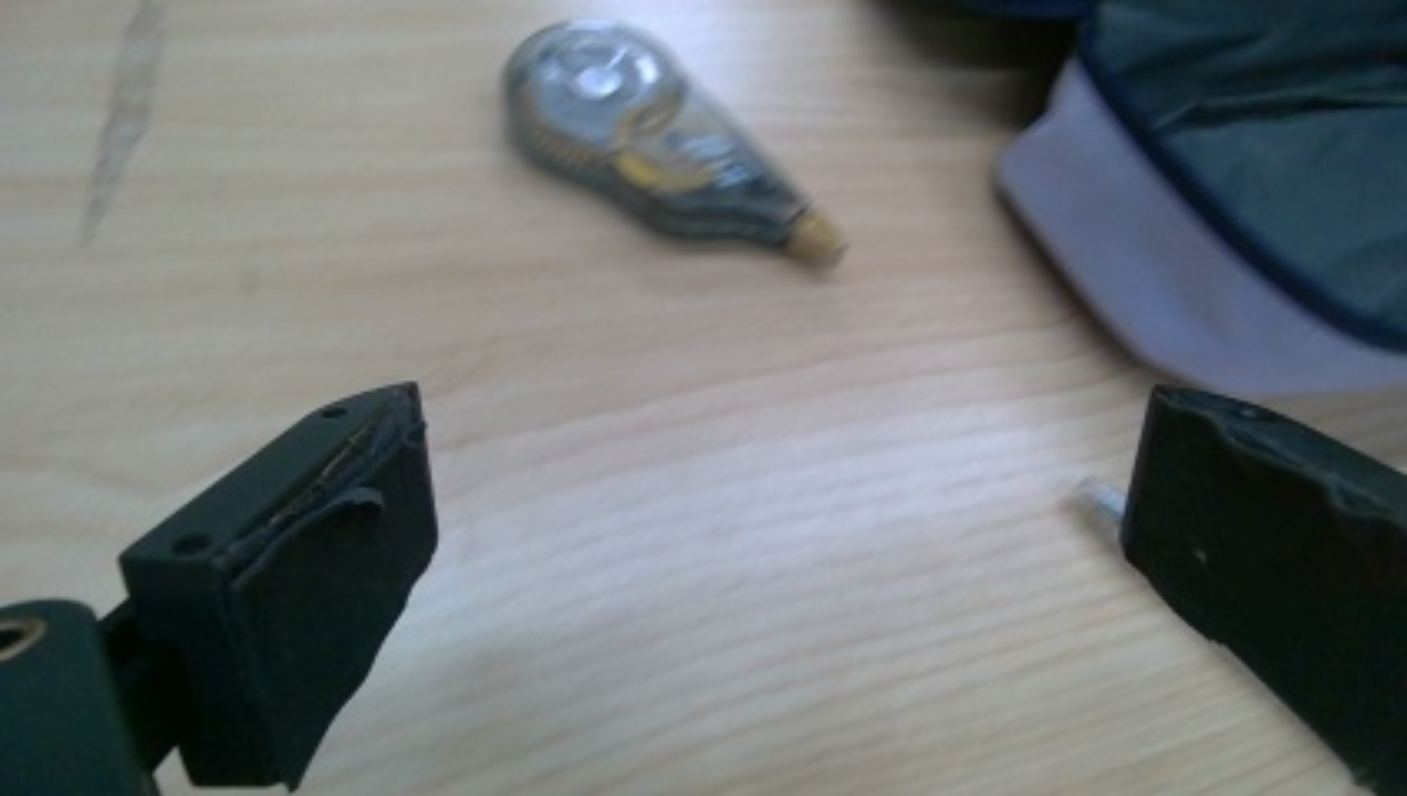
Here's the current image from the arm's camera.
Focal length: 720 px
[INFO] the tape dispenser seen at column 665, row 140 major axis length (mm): 100
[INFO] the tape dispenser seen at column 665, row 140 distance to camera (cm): 18.4
